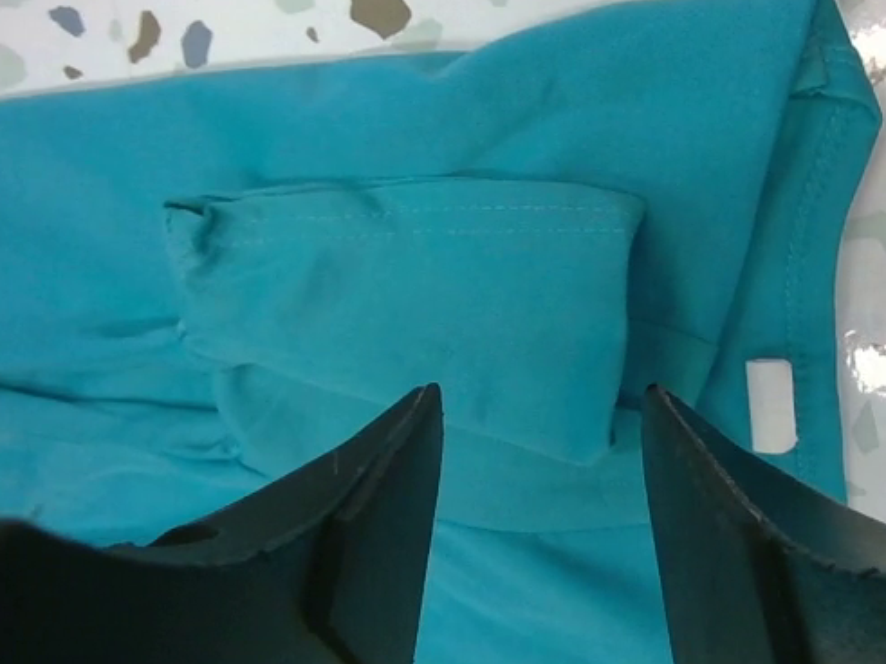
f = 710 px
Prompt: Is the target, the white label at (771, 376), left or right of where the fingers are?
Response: right

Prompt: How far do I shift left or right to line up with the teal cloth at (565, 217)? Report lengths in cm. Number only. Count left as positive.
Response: -0.6

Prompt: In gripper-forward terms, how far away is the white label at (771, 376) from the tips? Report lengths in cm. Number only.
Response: 3.4

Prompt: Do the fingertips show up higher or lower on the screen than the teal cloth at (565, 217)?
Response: lower

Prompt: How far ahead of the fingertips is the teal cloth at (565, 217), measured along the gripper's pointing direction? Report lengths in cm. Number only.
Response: 5.9

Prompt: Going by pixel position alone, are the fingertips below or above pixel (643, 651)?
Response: above

